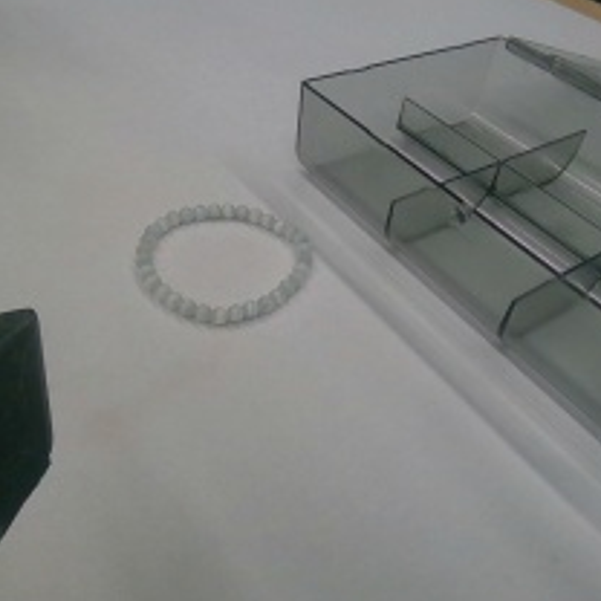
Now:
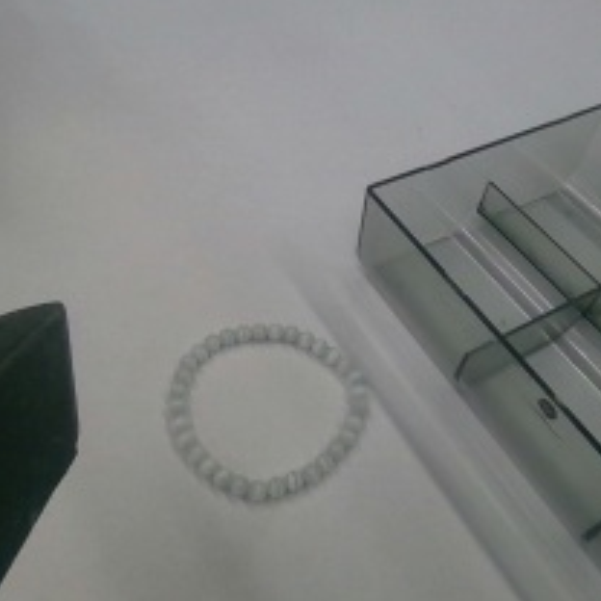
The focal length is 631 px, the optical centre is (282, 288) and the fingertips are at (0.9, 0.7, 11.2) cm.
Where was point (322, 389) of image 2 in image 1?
[271, 250]
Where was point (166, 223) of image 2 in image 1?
[125, 140]
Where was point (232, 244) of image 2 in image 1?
[186, 153]
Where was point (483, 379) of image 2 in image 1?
[411, 241]
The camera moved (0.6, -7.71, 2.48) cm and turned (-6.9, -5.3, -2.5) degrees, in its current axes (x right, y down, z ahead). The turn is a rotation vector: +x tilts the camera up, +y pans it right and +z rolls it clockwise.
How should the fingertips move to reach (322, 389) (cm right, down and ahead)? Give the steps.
In image 1: (271, 250)
Lens distortion: small
Corrected for the turn = (271, 250) rotated by (6.9, 5.3, 2.5) degrees = (333, 173)
Parallax in y = 173 − 389 = -216 px
Pixels from centre = 173 − 288 = -115 px
Depth = (focal length × move down − pixels from centre × move ahead) / parallax = (631 × (-7.71) − (-115) × 2.48) / (-216) = (-4865.01 − (-285.2)) / (-216) = -4579.81 / (-216) = 21.2 cm
Right of the camera = (x − centre x) × depth / focal length = (322 − 282) × 21.2 / 631 = 1.3 cm
Down from the camera = (y − centre y) × depth / focal length = (389 − 288) × 21.2 / 631 = 3.4 cm
From the fingertips = (right, down, depth) − fingertips = (1.3, 3.4, 21.2) − (0.9, 0.7, 11.2) = (0.4, 2.7, 10.0) cm
Between the fingers? no
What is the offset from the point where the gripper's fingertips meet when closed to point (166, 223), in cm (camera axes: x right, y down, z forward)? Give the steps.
In image 1: (125, 140)
Lens distortion: small
Corrected for the turn = (125, 140) rotated by (6.9, 5.3, 2.5) degrees = (190, 55)
Parallax in y = 55 − 223 = -168 px
Pixels from centre = 55 − 288 = -233 px
Depth = (focal length × move down − pixels from centre × move ahead) / parallax = (631 × (-7.71) − (-233) × 2.48) / (-168) = (-4865.01 − (-577.84)) / (-168) = -4287.17 / (-168) = 25.5 cm
Right of the camera = (x − centre x) × depth / focal length = (166 − 282) × 25.5 / 631 = -4.7 cm
Down from the camera = (y − centre y) × depth / focal length = (223 − 288) × 25.5 / 631 = -2.6 cm
From the fingertips = (right, down, depth) − fingertips = (-4.7, -2.6, 25.5) − (0.9, 0.7, 11.2) = (-5.6, -3.3, 14.3) cm
Between the fingers? no
